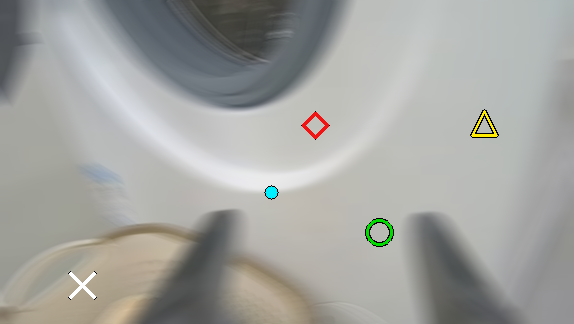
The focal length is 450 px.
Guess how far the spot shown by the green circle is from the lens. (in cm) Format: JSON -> {"result_cm": 34.4}
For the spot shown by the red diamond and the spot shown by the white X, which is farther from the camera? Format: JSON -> {"result": "spot shown by the white X"}
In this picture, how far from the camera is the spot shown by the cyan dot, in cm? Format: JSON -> {"result_cm": 40.9}
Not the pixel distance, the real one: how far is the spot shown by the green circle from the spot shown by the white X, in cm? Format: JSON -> {"result_cm": 36.7}
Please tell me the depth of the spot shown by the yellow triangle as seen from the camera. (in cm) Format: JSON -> {"result_cm": 24.7}
